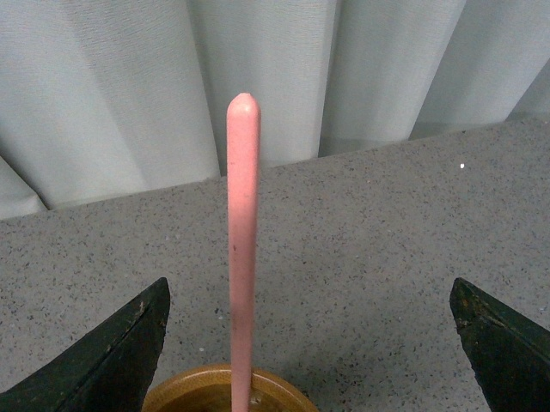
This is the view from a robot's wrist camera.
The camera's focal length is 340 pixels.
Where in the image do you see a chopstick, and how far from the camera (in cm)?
x=242, y=241, 9.1 centimetres
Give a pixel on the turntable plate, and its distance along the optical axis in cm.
I can't spot any turntable plate.
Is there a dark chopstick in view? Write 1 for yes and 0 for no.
0
